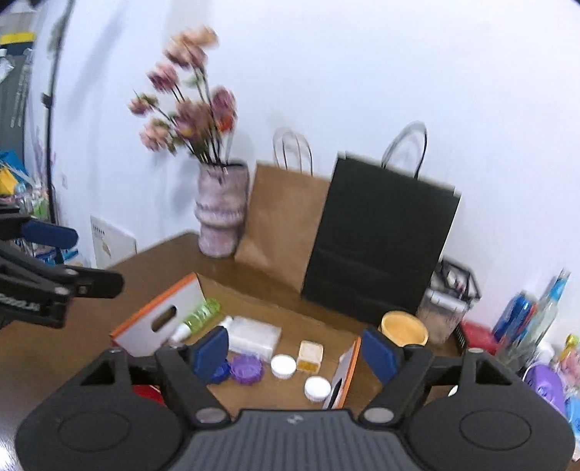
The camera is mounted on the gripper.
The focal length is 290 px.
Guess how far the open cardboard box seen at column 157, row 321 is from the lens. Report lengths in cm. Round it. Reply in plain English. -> In this image, the depth of the open cardboard box seen at column 157, row 321 is roughly 44 centimetres.
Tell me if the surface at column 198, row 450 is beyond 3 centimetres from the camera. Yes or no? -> Yes.
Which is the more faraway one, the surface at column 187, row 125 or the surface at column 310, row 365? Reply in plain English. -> As for the surface at column 187, row 125 and the surface at column 310, row 365, the farther away is the surface at column 187, row 125.
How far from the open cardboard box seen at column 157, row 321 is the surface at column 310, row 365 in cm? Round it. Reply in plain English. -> Measured in 3D, the distance from the surface at column 310, row 365 to the open cardboard box seen at column 157, row 321 is 27 centimetres.
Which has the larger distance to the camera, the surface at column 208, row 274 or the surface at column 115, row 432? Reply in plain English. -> Of the pair the surface at column 208, row 274 and the surface at column 115, row 432, the one farther out is the surface at column 208, row 274.
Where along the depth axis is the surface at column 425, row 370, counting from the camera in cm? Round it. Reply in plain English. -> The surface at column 425, row 370 has a depth from the camera of 7 centimetres.
